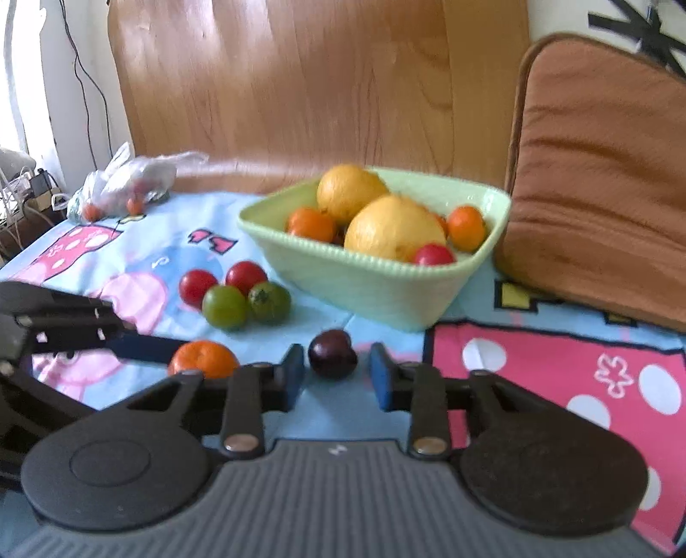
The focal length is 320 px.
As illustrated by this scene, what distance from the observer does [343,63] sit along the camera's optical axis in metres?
0.315

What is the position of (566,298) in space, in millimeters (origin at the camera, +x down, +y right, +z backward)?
(15, 165, -186)

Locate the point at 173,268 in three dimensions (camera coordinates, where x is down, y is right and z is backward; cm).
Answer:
(-0.8, -15.0, -27.0)

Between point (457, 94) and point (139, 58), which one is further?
point (139, 58)

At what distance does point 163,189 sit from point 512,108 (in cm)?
51.1

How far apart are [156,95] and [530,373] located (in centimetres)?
69.1

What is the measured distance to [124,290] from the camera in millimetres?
247

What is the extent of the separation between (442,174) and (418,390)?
1.078 feet

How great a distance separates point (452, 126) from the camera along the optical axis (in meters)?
0.315

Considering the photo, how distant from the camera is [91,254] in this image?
32.3 centimetres

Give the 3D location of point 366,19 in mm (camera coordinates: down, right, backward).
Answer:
(-283, 33, -266)

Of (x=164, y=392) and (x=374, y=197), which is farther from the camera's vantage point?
(x=374, y=197)

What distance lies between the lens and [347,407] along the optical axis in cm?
14.3

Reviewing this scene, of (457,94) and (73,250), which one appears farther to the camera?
(73,250)

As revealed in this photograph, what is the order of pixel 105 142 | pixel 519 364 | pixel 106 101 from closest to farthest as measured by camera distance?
pixel 519 364 → pixel 106 101 → pixel 105 142

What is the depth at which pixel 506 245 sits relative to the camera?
25.2 centimetres

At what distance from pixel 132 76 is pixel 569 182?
0.770 m

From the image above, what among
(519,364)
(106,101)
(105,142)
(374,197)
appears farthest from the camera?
(105,142)

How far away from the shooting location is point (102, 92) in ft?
1.761

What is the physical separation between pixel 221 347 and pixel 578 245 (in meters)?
0.304

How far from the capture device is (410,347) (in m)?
0.172

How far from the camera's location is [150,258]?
0.961 ft

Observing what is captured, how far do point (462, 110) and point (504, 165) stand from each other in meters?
0.077
